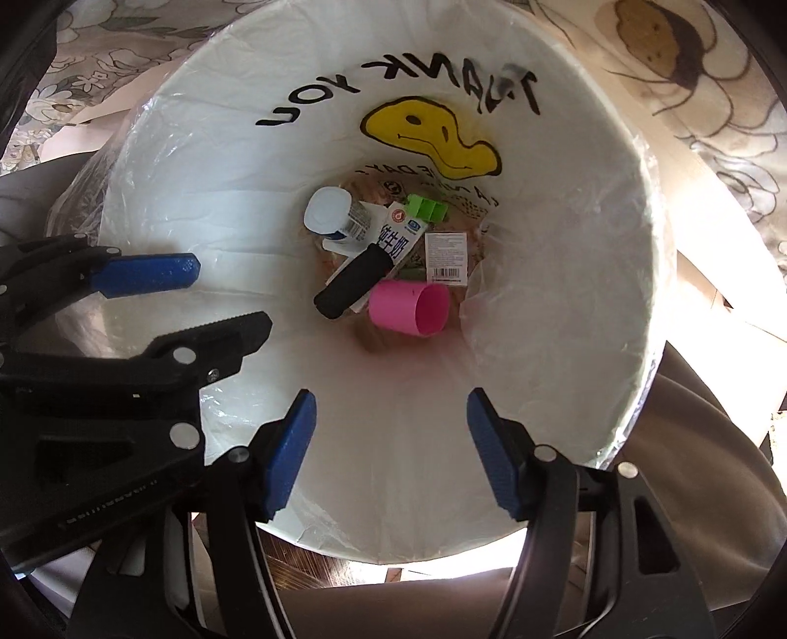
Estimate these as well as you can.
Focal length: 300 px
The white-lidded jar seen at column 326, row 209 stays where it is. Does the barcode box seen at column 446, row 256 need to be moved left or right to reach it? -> left
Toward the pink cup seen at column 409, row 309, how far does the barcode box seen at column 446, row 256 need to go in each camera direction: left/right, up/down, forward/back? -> left 0.039 m, then down 0.054 m, then back 0.017 m
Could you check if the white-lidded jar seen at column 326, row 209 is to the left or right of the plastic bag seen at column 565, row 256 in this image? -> left
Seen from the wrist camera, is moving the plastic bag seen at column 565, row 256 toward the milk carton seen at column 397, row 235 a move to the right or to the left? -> left
